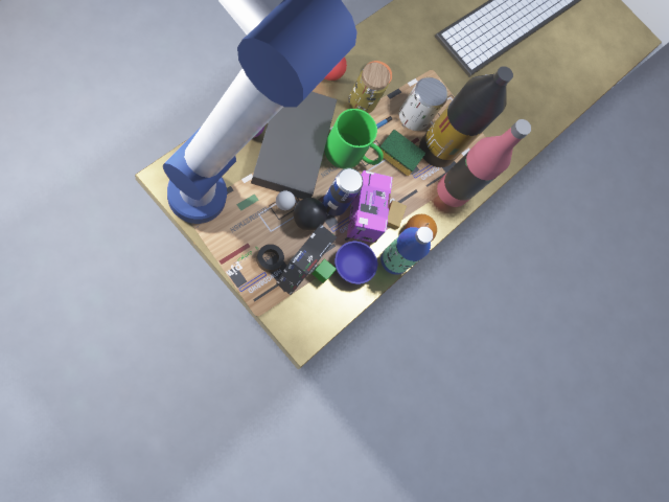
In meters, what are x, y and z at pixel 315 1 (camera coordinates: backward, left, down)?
(-0.649, 0.020, -0.255)

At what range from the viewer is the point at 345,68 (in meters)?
1.387

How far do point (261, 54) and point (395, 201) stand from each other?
742 mm

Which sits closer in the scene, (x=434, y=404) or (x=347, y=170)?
(x=347, y=170)

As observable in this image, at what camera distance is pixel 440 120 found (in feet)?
4.304

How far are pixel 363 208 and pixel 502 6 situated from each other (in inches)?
27.55

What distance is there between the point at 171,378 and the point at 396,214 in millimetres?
839

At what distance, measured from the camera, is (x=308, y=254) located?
3.642 ft

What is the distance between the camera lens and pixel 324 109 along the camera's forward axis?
1.351 meters

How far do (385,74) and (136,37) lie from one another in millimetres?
1086

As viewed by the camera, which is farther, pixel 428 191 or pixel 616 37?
pixel 616 37

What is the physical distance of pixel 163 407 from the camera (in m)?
1.735

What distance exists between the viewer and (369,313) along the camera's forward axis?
1.955m

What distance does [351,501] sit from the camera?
1.783 m

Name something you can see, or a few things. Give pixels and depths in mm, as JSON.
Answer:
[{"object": "bottle", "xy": [407, 250], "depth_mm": 1204}, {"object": "jar", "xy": [369, 87], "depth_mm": 1314}, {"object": "box", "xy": [370, 208], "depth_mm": 1269}, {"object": "sponge", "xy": [401, 152], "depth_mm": 1374}]

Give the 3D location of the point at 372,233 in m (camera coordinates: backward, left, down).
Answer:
(-1.281, -0.077, -0.035)

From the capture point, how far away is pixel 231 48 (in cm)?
210.8

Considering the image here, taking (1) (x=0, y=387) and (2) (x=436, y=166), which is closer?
(2) (x=436, y=166)
